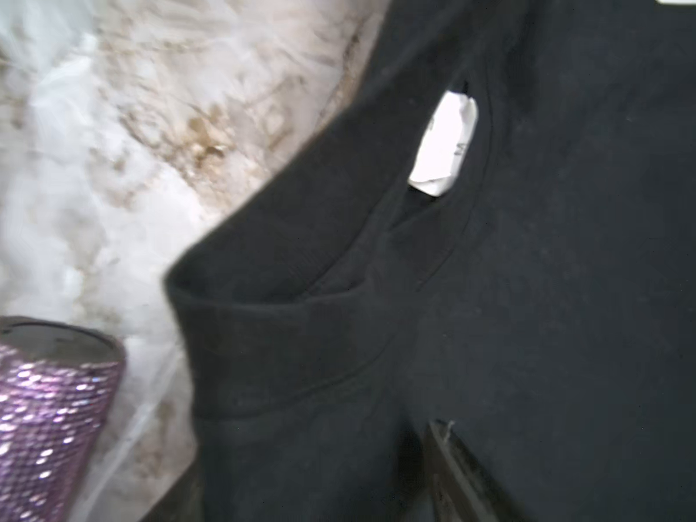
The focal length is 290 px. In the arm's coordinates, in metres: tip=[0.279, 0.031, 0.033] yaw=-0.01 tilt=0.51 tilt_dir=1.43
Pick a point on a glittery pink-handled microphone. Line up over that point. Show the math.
Glittery pink-handled microphone: pixel (11, 436)
Spot straight below the gripper: (335, 403)
Error right in the image ≈ -0.089 m
Error up in the image ≈ 0.008 m (measured in the arm's xy plane; from this camera angle, the point appears below the landing spot)
Image right, in the arm's axes = (cos(yaw), sin(yaw)) = (cos(-0.01), sin(-0.01)) = (1.000, -0.010)
Image up, in the arm's axes = (-sin(yaw), cos(yaw)) = (0.010, 1.000)
Move = error right × image right + error up × image up = -0.089 × (1.000, -0.010) + 0.008 × (0.010, 1.000) = (-0.089, 0.009) m
Target = tip + move = (0.279, 0.031) + (-0.089, 0.009) = (0.190, 0.040) m
Distance to move = √((-0.089)² + 0.009²) = 0.089 m
Lined up before the move (within 0.02 m)? 0.089 ≥ 0.02, so no
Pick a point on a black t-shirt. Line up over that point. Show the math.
Black t-shirt: pixel (539, 307)
Spot straight below the gripper: (335, 403)
Error right in the image ≈ 0.076 m
Error up in the image ≈ 0.037 m
Image right, in the arm's axes = (cos(yaw), sin(yaw)) = (cos(-0.01), sin(-0.01)) = (1.000, -0.010)
Image up, in the arm's axes = (-sin(yaw), cos(yaw)) = (0.010, 1.000)
Move = error right × image right + error up × image up = 0.076 × (1.000, -0.010) + 0.037 × (0.010, 1.000) = (0.076, 0.036) m
Target = tip + move = (0.279, 0.031) + (0.076, 0.036) = (0.355, 0.067) m
Distance to move = √(0.076² + 0.036²) = 0.084 m
Lined up before the move (within 0.02 m)? 0.084 ≥ 0.02, so no
